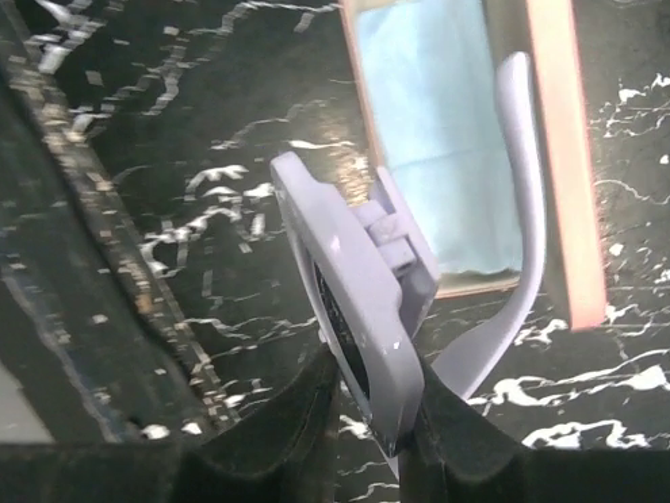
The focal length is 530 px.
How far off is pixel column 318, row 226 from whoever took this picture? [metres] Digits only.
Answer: 0.108
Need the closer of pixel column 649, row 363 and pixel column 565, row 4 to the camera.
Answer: pixel column 565, row 4
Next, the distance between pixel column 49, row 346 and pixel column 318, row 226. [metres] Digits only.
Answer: 0.339
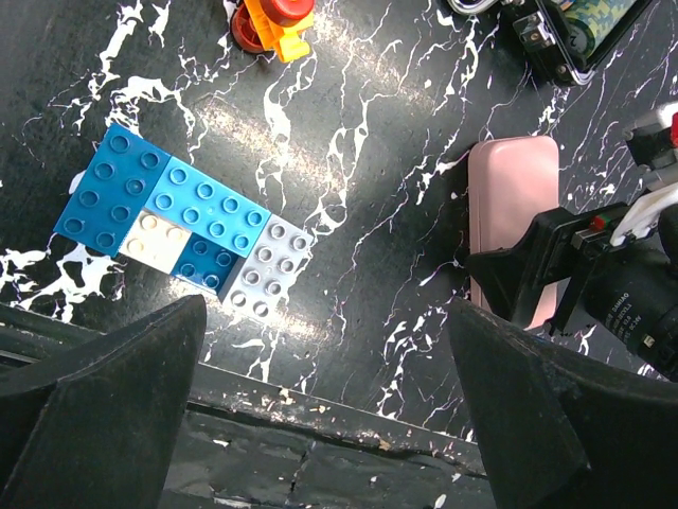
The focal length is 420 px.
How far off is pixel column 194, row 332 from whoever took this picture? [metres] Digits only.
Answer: 0.139
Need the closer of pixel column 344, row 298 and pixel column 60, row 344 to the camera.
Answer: pixel column 60, row 344
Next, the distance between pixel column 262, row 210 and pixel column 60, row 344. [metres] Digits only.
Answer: 0.154
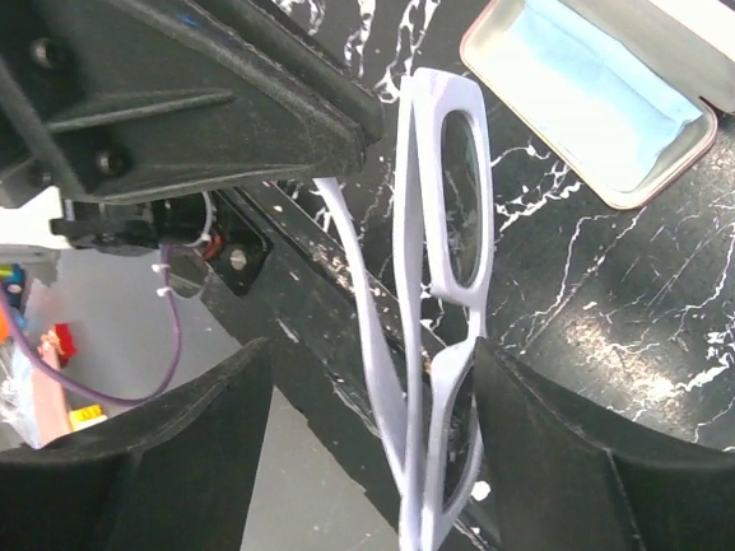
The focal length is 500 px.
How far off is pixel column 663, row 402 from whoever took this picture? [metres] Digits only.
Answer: 0.292
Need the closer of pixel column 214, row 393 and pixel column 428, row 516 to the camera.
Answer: pixel column 214, row 393
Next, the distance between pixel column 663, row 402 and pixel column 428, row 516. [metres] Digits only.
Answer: 0.216
